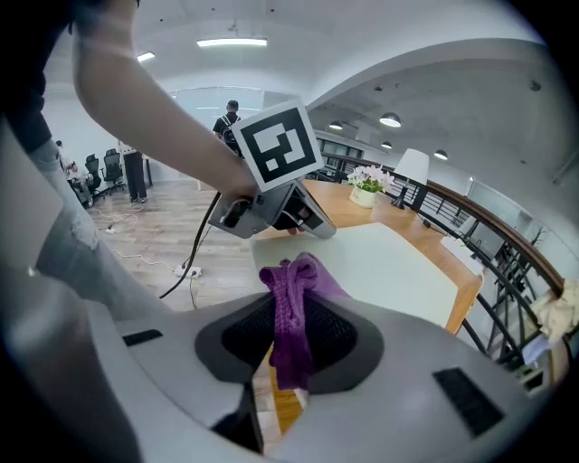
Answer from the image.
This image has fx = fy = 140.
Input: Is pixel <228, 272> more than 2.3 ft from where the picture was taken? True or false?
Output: True.
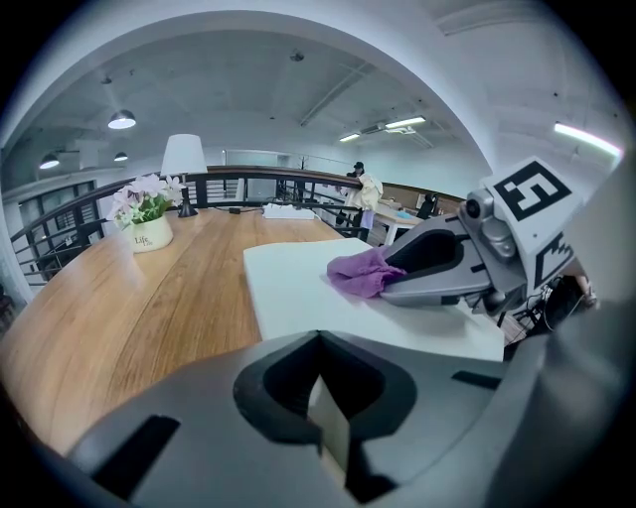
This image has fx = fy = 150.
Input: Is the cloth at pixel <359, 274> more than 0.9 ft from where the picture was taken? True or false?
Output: False.
